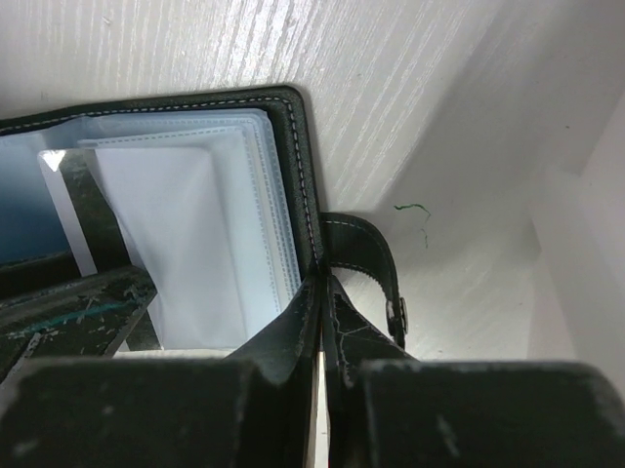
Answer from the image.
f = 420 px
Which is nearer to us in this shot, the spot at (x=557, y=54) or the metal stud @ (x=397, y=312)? The spot at (x=557, y=54).
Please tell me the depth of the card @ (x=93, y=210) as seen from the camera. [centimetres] Roughly 13.6 centimetres.
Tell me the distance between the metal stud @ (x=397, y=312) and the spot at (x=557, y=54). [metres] Roughly 0.091 metres.
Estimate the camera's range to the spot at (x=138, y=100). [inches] Roughly 5.2 inches.
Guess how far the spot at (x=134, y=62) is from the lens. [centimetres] Roughly 12.5 centimetres.
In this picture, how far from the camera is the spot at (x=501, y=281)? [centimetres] Roughly 13.4 centimetres.
